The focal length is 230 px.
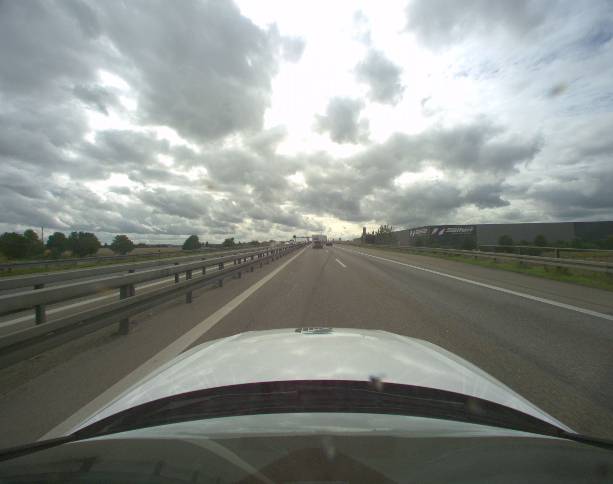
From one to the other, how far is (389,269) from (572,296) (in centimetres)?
651

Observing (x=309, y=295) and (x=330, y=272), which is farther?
(x=330, y=272)

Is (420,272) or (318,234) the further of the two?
(318,234)

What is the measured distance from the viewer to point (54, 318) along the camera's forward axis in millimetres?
4832

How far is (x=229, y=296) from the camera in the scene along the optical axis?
252 inches

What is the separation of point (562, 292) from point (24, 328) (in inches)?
495

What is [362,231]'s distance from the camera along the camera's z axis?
189ft

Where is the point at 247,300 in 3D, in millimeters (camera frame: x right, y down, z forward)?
(-1654, 1530, 5984)

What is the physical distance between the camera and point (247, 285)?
8110 mm

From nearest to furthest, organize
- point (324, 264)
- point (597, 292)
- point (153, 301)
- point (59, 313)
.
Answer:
1. point (153, 301)
2. point (59, 313)
3. point (597, 292)
4. point (324, 264)

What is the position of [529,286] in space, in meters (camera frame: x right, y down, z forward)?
(6.89, 1.43, 7.22)

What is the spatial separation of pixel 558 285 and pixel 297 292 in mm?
8450

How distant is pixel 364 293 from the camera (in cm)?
648

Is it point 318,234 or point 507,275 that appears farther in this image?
point 318,234

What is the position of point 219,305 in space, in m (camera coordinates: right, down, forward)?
(-2.20, 1.55, 5.54)

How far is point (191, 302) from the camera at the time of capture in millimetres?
5829

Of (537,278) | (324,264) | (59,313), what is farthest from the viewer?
(324,264)

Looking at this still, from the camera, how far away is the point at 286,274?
10.5m

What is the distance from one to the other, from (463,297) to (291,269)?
8.31m

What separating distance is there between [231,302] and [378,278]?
222 inches

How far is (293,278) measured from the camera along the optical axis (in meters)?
9.37

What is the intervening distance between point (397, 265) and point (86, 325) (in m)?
13.1

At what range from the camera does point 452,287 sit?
23.5 ft
